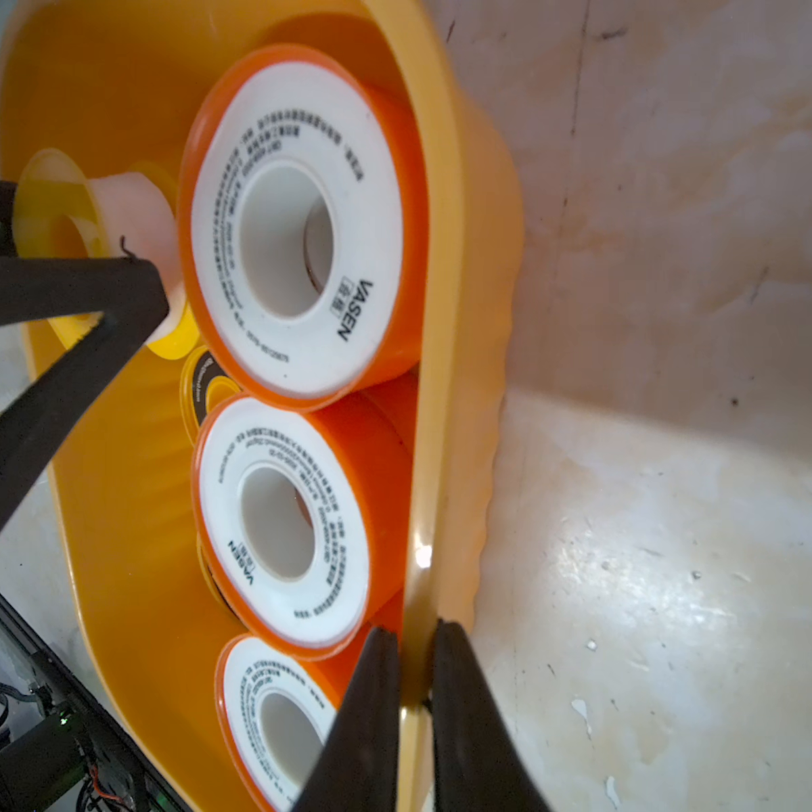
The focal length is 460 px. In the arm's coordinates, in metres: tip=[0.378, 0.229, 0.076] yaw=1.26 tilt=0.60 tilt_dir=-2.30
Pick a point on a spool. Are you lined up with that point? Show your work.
Spool: pixel (301, 201)
Going straight down, the gripper lands at: (419, 654)
Error right in the image ~ -0.047 m
Error up in the image ~ 0.088 m
Image right, in the arm's axes = (cos(yaw), sin(yaw)) = (cos(1.26), sin(1.26)) = (0.306, 0.952)
Image up, in the arm's axes = (-sin(yaw), cos(yaw)) = (-0.952, 0.306)
Move = error right * image right + error up * image up = -0.047 * (0.306, 0.952) + 0.088 * (-0.952, 0.306) = (-0.098, -0.018) m
Target = tip + move = (0.378, 0.229) + (-0.098, -0.018) = (0.280, 0.211) m
Length of the move = sqrt((-0.098)**2 + (-0.018)**2) = 0.100 m
Lined up (within 0.02 m)? 0.100 >= 0.02, so no
